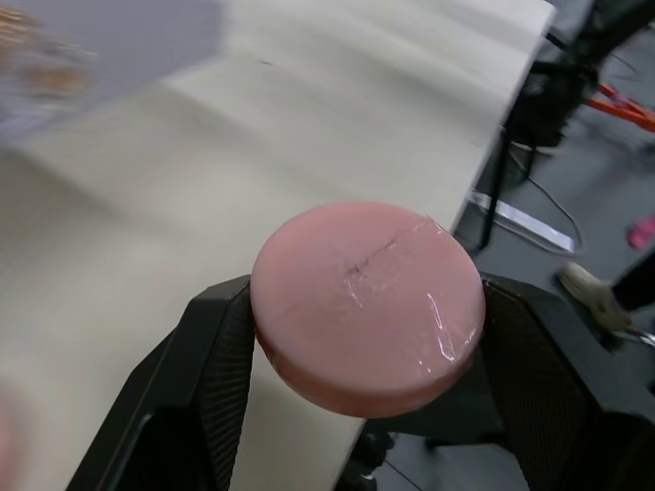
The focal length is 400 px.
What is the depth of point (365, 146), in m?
0.251
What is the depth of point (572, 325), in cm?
7.0
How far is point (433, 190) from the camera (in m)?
0.237
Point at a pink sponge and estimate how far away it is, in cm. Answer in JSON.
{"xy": [366, 296], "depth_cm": 8.8}
